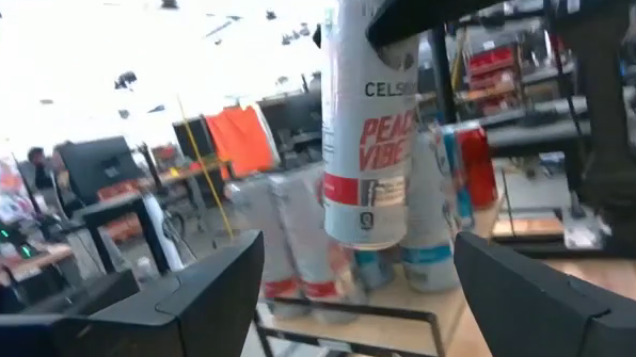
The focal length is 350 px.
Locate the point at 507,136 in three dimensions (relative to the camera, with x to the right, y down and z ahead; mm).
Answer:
(542, -119, 971)

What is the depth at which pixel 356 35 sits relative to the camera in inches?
7.20

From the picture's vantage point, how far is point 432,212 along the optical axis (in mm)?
308

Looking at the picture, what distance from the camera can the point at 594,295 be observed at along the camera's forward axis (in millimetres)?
63

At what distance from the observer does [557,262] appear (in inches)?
22.11

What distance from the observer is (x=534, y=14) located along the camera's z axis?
1.05 meters

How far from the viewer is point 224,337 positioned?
76 millimetres

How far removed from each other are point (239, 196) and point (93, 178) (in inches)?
116.47

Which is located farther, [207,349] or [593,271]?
[593,271]

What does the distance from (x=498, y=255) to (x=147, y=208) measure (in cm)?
360.3

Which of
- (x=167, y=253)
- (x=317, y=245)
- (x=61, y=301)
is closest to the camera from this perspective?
(x=317, y=245)

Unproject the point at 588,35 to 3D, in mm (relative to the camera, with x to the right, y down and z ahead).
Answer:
(347, -183, 431)

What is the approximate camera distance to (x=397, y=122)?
0.20 metres

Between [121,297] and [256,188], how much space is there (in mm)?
2309

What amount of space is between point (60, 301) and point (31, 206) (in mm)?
2565

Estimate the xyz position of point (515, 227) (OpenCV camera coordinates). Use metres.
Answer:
(0.409, 0.101, 0.695)

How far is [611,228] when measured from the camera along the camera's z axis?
20.83 inches

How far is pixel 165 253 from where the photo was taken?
332.6 centimetres

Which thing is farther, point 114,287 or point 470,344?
point 114,287

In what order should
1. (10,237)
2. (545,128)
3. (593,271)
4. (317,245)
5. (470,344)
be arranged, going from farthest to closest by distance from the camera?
(10,237) > (545,128) > (593,271) > (470,344) > (317,245)

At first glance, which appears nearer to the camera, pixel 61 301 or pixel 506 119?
pixel 506 119

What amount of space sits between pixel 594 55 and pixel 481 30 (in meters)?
0.71

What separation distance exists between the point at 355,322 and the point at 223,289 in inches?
10.68
